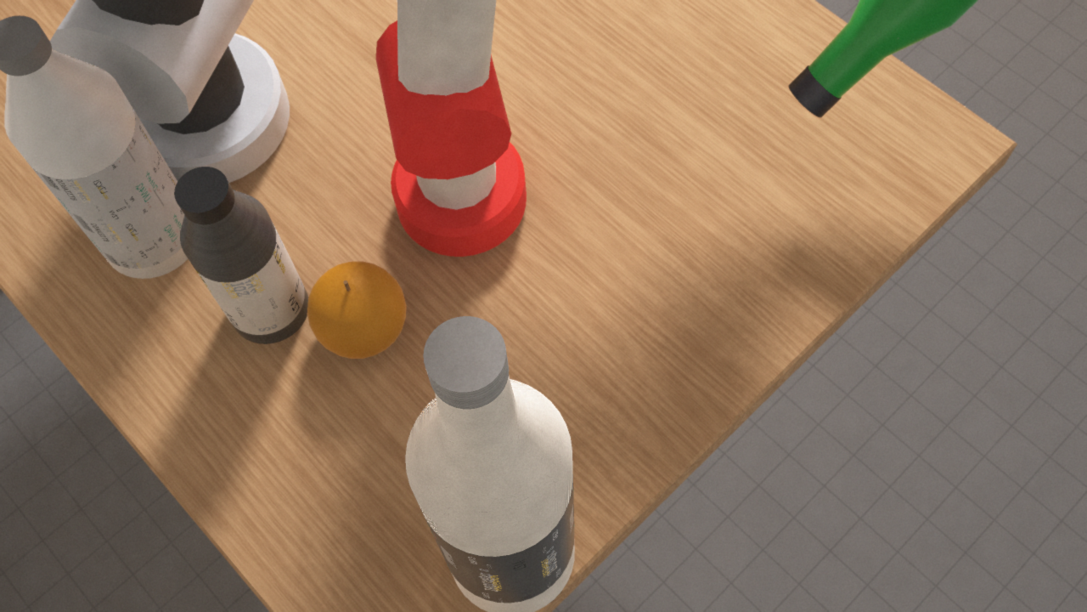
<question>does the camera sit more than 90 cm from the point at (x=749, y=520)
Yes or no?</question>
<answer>Yes.</answer>
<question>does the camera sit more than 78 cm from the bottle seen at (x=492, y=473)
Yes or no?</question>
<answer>No.</answer>
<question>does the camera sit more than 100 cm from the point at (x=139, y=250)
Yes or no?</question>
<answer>No.</answer>
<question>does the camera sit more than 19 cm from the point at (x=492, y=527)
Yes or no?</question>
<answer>Yes.</answer>
